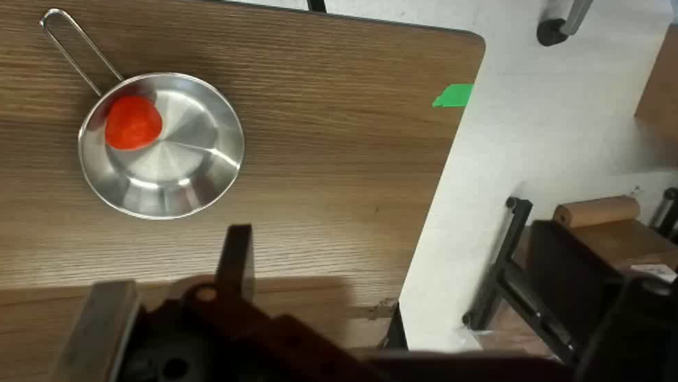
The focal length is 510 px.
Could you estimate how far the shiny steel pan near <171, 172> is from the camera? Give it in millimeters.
442
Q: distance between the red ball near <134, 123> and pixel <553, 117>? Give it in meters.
1.431
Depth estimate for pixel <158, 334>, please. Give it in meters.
0.106
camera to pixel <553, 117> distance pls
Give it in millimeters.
1558
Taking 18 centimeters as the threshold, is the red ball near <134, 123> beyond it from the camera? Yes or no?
Yes
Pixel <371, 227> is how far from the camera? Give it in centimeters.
56.1
